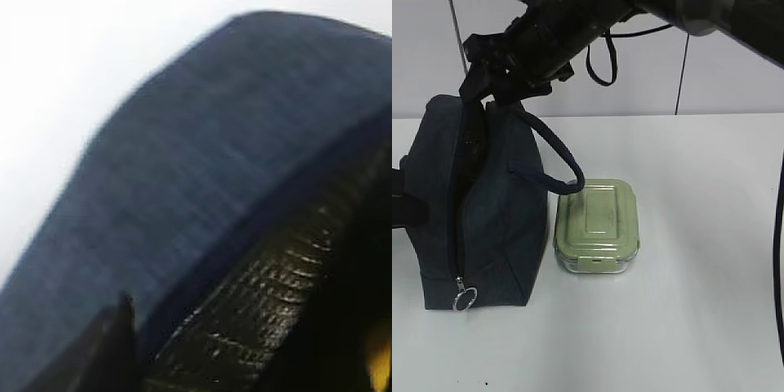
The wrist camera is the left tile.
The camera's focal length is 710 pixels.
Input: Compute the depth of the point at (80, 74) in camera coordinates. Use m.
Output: About 0.48 metres from the camera.
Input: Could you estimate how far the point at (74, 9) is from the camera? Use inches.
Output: About 20 inches.
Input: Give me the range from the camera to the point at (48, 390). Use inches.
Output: I'd say 4 inches.
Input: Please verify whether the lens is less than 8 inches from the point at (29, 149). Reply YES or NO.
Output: NO
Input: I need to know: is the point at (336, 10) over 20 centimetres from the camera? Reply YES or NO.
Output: YES
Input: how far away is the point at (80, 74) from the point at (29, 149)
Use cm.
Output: I'd say 6 centimetres.
